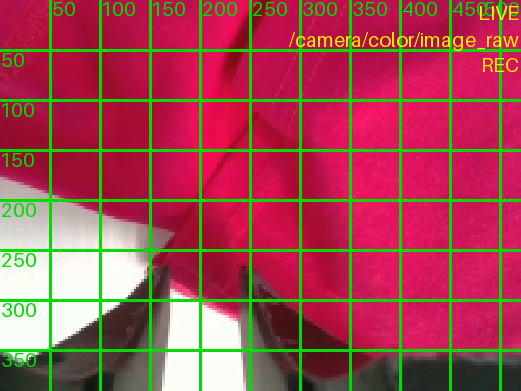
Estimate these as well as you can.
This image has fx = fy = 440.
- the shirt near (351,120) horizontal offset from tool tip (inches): right: 1.7
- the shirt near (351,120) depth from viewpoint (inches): 4.9
